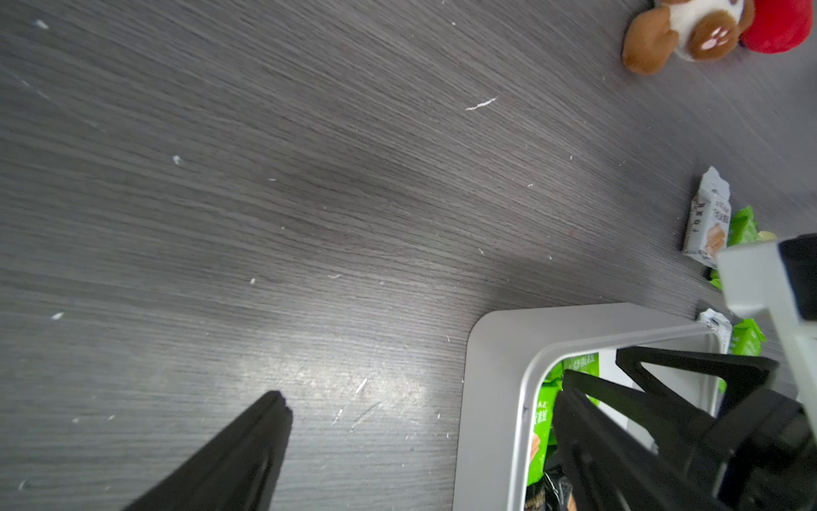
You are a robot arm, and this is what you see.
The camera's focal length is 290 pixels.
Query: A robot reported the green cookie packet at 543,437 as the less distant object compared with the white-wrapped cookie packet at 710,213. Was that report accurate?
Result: Yes.
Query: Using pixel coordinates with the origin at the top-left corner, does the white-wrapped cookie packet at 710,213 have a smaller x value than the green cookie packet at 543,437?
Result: No.
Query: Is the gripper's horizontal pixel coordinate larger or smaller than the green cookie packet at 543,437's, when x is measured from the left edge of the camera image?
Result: Smaller.
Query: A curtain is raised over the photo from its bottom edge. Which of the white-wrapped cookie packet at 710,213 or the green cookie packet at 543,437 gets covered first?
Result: The green cookie packet.
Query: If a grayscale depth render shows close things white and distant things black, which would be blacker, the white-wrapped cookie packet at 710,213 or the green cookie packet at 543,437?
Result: The white-wrapped cookie packet.
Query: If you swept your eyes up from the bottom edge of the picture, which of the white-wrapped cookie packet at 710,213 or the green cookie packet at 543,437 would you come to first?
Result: The green cookie packet.
